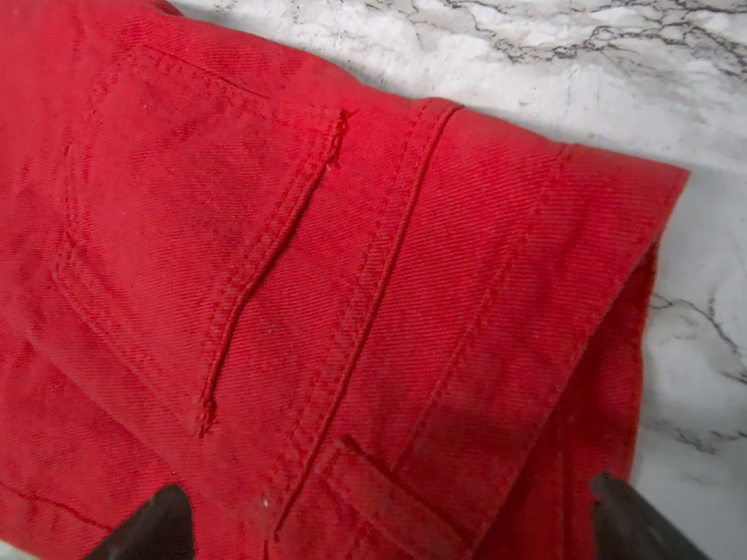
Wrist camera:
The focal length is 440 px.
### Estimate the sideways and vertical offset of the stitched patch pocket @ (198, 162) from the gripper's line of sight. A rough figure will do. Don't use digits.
Left three inches and up two inches

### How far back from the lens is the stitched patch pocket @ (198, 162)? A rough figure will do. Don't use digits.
Seven inches

